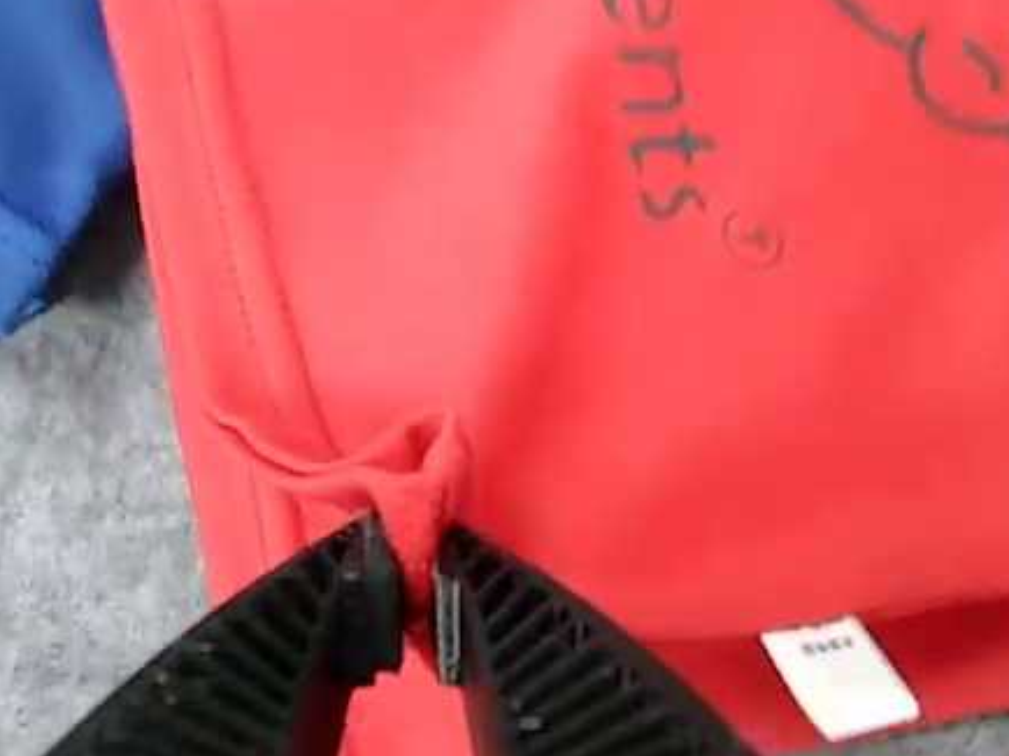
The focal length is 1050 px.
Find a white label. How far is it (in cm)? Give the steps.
Position in the image: (840, 680)
Endpoints: (797, 703), (880, 651)
Size in the image = sqrt((880 - 797)^2 + (703 - 651)^2) = 98 px
Physical size: about 1.6 cm
Depth = focal length * physical size / size in the image = 1050 * 1.6 / 98 = 17.1 cm
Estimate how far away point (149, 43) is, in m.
0.169
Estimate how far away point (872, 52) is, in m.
0.173
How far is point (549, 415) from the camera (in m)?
0.166
